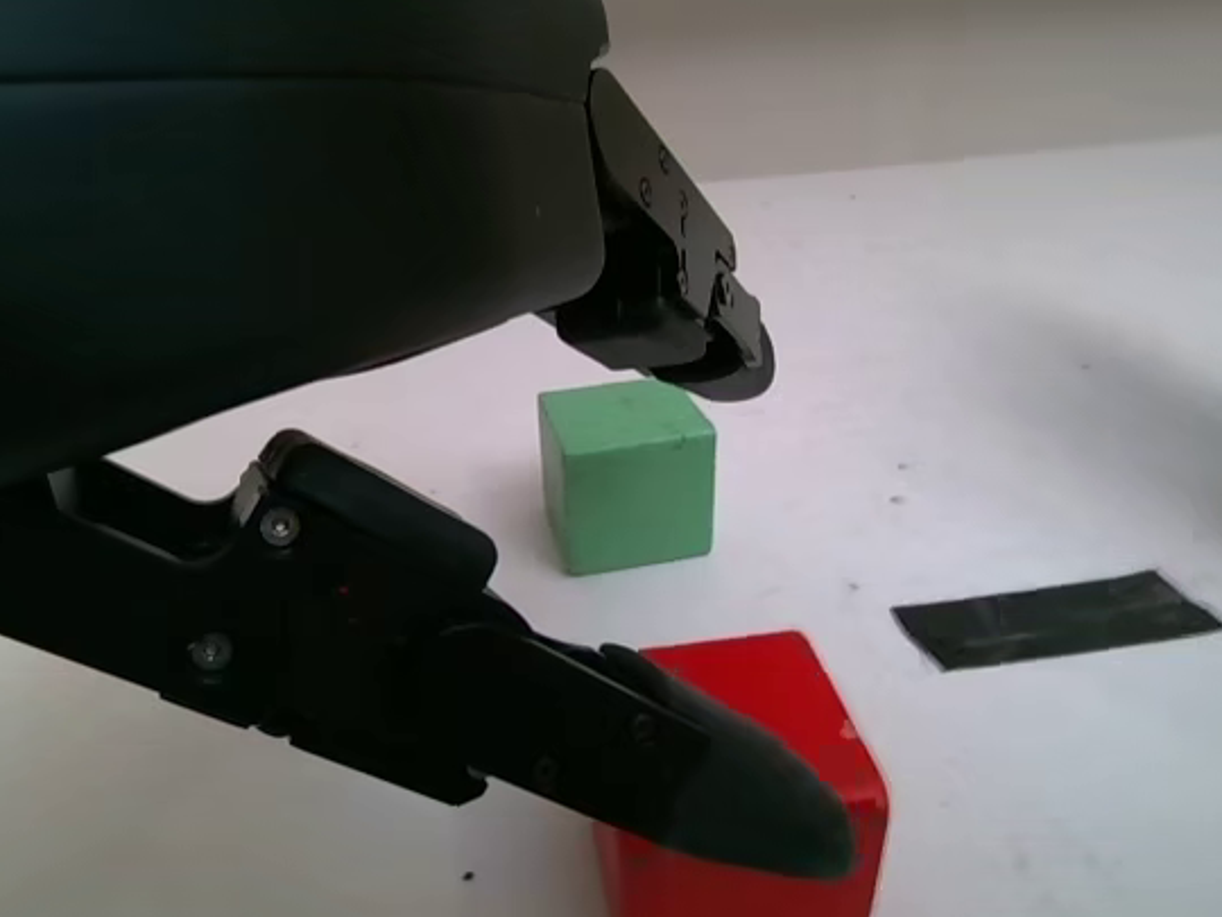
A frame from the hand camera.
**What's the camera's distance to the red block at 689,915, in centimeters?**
about 16.4 centimeters

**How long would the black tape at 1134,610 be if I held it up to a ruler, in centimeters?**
about 8.0 centimeters

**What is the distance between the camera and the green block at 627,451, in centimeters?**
about 26.2 centimeters

